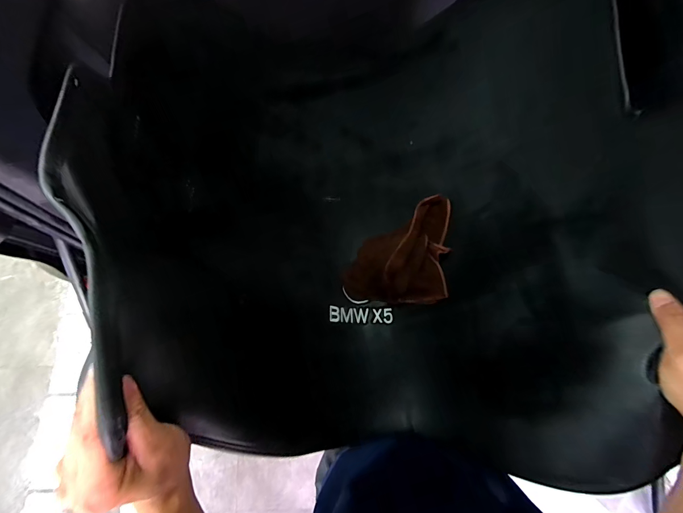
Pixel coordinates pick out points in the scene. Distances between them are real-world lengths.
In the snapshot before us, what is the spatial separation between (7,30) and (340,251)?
688 millimetres

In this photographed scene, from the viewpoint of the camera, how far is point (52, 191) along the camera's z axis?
0.214 m

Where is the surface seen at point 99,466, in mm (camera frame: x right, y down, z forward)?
(-149, 129, 195)

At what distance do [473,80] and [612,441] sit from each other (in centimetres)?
67.6

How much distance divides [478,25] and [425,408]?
0.826 m

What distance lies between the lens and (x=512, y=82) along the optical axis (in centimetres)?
58.9

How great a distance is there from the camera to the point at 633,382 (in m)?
0.291

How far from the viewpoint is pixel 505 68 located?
60.8 cm

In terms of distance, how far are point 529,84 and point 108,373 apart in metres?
0.705

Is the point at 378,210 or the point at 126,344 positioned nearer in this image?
the point at 126,344

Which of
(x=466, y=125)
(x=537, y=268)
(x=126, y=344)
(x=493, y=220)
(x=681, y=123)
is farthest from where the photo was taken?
(x=466, y=125)

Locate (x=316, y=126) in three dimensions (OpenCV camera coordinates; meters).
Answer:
(-0.062, -0.326, 0.793)

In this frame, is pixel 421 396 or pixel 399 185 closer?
pixel 421 396

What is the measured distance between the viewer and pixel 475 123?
25.51 inches

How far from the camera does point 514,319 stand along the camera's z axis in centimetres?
46.8

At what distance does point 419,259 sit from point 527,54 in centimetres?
42.0

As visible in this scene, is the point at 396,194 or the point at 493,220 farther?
the point at 396,194

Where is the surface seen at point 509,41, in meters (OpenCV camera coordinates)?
(0.327, -0.417, 0.612)

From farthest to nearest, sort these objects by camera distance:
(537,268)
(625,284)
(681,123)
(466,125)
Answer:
(466,125) → (537,268) → (625,284) → (681,123)

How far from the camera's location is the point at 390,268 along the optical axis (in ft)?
2.157

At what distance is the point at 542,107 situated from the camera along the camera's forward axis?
519mm

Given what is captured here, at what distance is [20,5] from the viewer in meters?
0.562

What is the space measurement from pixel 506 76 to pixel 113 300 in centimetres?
71.7
